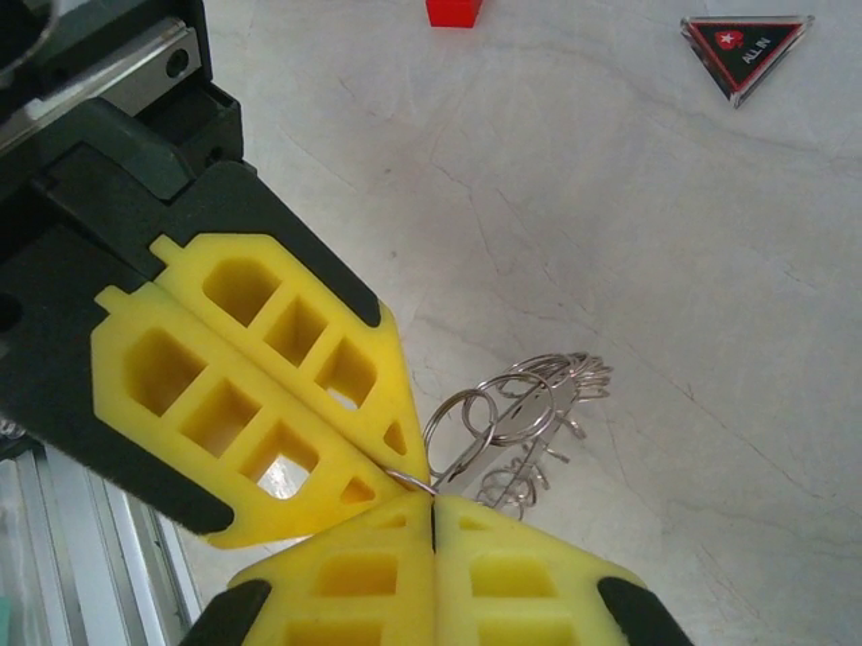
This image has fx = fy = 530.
Input: After going 50 centimetres forward, am I still short of the triangle at column 741, row 50? (yes/no)
Output: No.
Input: In the picture from the camera on the wrist, what's the up/down difference between the triangle at column 741, row 50 and the gripper's direction line? Round it. Say it as you would aloud.
Output: Eight centimetres up.
Input: My fingers vs the triangle at column 741, row 50: how far apart, left to right? Round it. Say it as you would aloud.
Output: Eighteen centimetres to the right.
